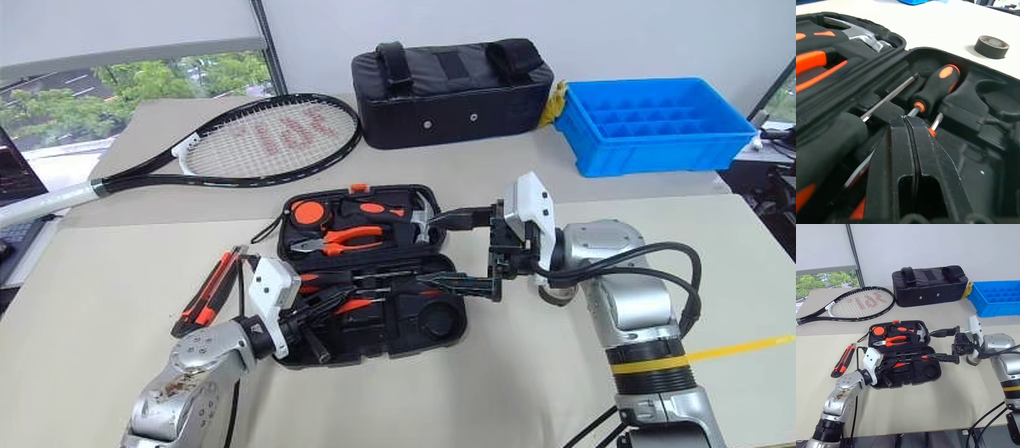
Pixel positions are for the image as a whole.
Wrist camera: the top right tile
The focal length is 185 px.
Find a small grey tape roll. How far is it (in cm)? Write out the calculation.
Pixel: (991, 45)
Edges: (977, 41), (1005, 53)
Span in pixels = √((1005 − 977)² + (53 − 41)²) = 30 px
Physical span ≈ 4.8 cm
Distance = focal length × physical span / span in pixels = 185 × 4.8 / 30 = 29.6 cm
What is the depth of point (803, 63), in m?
0.162
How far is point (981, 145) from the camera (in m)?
0.141
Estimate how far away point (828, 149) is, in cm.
9.6
